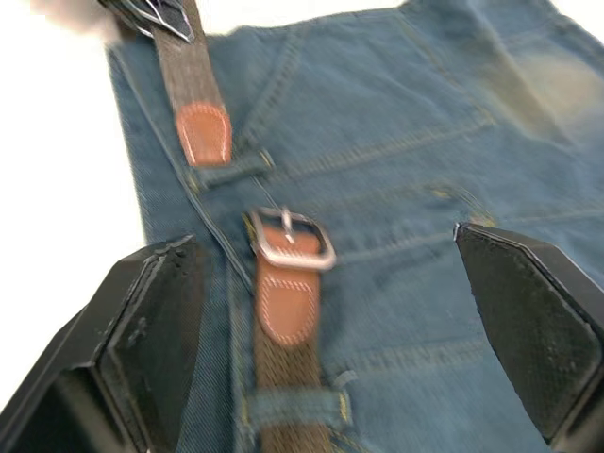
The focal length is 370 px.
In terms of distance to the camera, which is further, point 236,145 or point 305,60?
point 305,60

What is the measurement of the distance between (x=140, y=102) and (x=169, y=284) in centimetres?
19.5

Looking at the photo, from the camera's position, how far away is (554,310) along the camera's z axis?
0.213 ft

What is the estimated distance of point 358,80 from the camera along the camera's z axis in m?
0.294

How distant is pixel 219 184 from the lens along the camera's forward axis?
213 mm

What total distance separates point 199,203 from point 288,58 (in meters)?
0.150

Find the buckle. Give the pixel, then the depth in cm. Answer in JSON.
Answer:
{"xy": [291, 241], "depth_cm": 19.1}

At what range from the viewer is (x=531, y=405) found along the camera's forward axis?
0.072 meters

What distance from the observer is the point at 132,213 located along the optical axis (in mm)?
203

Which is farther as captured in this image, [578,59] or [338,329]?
[578,59]

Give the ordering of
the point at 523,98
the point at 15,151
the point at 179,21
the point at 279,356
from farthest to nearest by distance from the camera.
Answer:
the point at 523,98, the point at 179,21, the point at 15,151, the point at 279,356

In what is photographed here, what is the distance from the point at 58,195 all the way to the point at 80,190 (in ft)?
0.036

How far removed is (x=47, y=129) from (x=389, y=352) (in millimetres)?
235

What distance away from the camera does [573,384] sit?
0.062m

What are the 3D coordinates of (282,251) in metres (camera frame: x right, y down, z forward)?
(-0.009, 0.013, 0.184)

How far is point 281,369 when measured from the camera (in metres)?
0.165

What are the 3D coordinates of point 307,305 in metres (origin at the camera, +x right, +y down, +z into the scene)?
(0.003, 0.039, 0.180)

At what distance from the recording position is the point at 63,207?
7.77 inches
